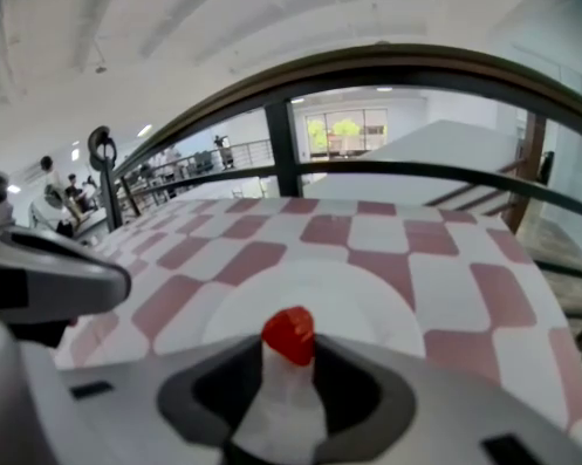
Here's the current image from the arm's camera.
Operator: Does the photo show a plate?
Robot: Yes
